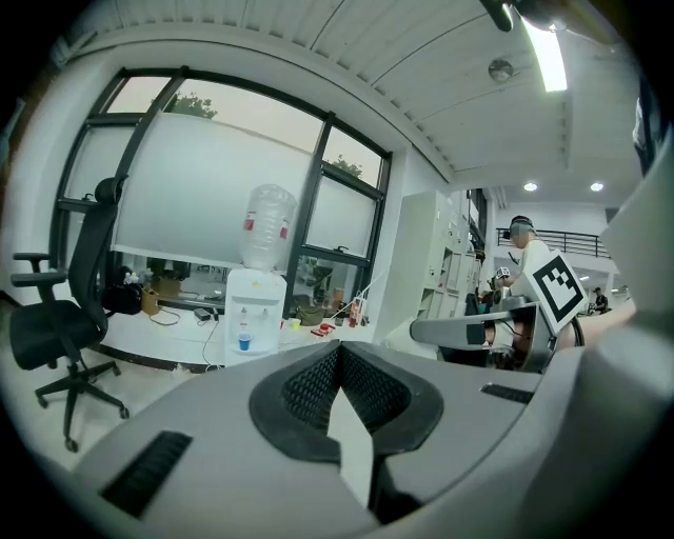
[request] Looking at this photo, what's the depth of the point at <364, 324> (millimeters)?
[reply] 1646
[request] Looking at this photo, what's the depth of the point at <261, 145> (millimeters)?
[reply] 1157
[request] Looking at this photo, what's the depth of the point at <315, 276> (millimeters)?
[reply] 1658
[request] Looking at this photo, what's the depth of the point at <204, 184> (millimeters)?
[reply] 985
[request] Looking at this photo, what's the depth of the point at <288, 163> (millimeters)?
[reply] 1309
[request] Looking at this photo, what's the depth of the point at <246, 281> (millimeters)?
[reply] 720
